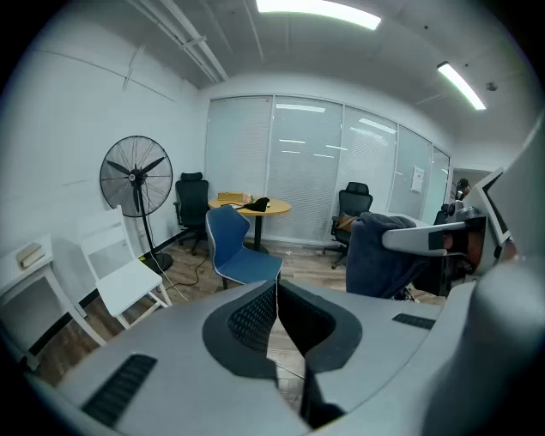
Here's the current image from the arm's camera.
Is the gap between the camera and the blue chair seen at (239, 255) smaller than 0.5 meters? no
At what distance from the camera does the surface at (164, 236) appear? 1.56 meters
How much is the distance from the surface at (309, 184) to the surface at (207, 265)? 1.78 meters
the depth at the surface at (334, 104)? 1.48 meters
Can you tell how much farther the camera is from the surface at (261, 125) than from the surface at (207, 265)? 0.29 meters
